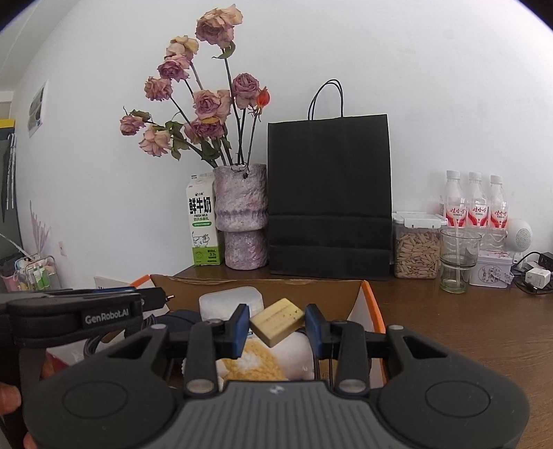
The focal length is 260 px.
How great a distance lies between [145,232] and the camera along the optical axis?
33.36 inches

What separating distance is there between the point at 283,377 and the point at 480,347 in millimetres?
267

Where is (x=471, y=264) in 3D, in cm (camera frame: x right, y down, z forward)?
(36.5, 6.5, 37.8)

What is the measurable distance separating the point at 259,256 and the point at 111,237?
731 millimetres

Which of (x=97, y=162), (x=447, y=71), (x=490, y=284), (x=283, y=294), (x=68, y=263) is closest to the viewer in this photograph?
(x=283, y=294)

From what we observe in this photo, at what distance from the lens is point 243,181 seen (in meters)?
0.557

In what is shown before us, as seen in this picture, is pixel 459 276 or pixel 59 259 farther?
pixel 59 259

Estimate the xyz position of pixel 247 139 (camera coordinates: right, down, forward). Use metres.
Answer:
(-0.070, -0.206, 0.602)

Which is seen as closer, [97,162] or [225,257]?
[225,257]

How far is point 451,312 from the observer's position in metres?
0.331

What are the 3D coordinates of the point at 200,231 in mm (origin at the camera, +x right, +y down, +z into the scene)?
(-194, 15, 640)

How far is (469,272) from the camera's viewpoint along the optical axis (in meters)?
0.387

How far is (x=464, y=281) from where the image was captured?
0.384 m

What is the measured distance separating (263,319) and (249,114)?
22.11 inches

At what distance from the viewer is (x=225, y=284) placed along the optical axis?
355 millimetres

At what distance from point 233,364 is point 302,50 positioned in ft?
2.279

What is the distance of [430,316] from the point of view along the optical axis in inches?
12.92

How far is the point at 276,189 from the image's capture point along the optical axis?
0.543m

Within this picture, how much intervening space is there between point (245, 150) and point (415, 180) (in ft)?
1.338

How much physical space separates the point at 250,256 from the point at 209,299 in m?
0.343

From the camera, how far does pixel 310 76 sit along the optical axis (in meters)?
0.574

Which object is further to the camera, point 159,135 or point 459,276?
point 159,135

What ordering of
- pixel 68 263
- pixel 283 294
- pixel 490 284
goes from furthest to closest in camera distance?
pixel 68 263 → pixel 490 284 → pixel 283 294
